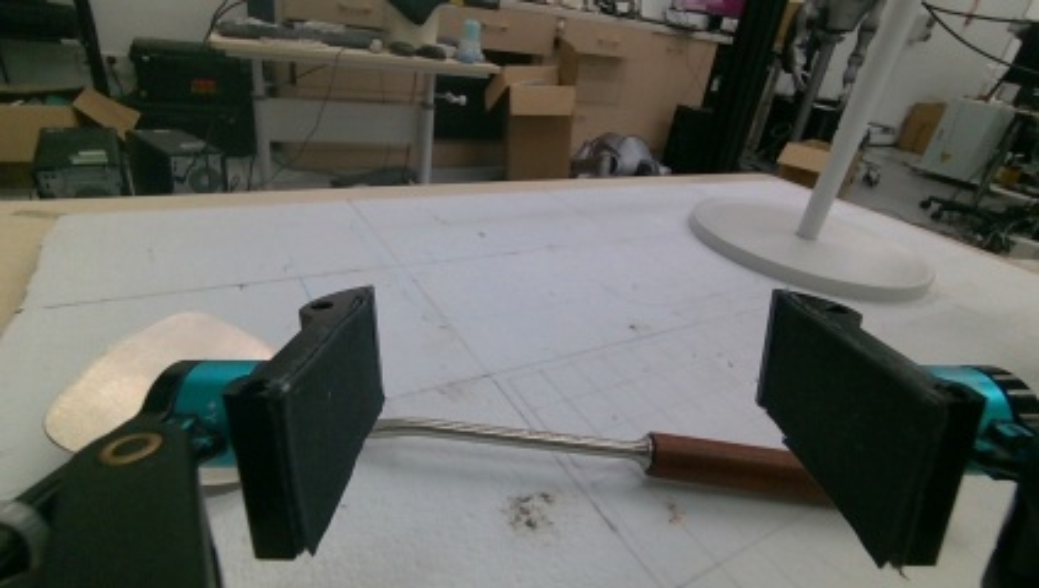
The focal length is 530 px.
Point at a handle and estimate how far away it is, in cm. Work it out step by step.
Location: (763, 471)
Endpoints: (736, 488), (743, 447)
Apparent size = √((743 − 736)² + (488 − 447)²) = 42 px
Physical size ≈ 1.6 cm
Distance from the camera = focal length × physical size ÷ apparent size = 530 × 1.6 ÷ 42 = 20.2 cm
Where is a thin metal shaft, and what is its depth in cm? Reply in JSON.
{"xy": [390, 427], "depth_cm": 20.8}
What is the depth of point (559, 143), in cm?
240.4
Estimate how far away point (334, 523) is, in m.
0.176
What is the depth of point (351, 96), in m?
2.096
